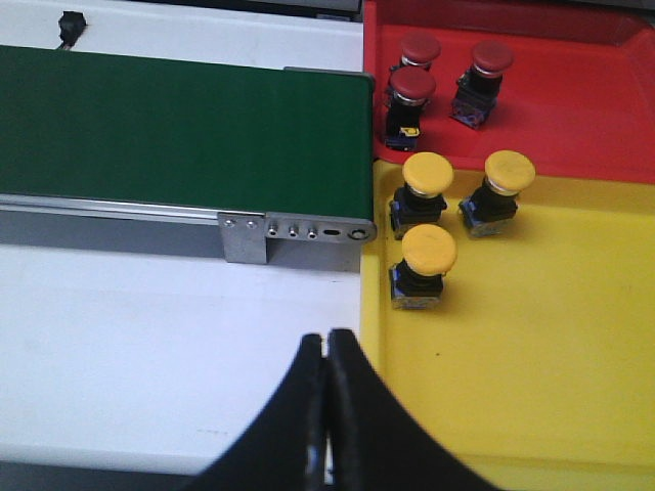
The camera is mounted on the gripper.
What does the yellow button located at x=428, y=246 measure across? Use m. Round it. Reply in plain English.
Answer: The width across the yellow button located at x=428, y=246 works out to 0.04 m.
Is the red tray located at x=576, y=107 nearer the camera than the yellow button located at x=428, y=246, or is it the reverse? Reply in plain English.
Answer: Between the red tray located at x=576, y=107 and the yellow button located at x=428, y=246, the one more in the foreground is the yellow button.
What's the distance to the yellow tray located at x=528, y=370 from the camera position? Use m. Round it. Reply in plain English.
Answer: The yellow tray located at x=528, y=370 appears at a camera distance of 0.37 m.
